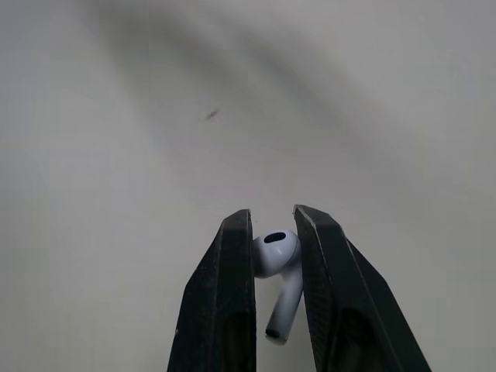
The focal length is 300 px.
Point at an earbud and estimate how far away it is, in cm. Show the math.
Pixel: (276, 249)
Edge pixels: (275, 231), (282, 344)
Size in the image = sqrt((282 - 275)^2 + (344 - 231)^2) = 113 px
True size ≈ 3.1 cm
Distance = focal length * true size / size in the image = 300 * 3.1 / 113 = 8.2 cm
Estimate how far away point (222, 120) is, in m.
0.18
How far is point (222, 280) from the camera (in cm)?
6.7
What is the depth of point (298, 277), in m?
0.09
